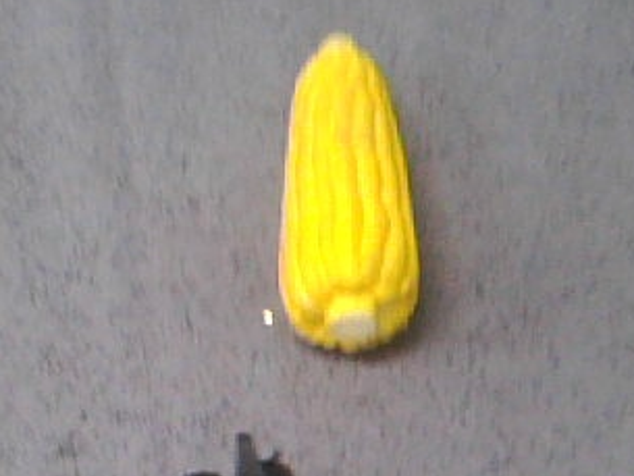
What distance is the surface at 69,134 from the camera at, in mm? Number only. 470
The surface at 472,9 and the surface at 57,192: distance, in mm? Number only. 246
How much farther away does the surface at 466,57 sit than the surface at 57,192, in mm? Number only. 79
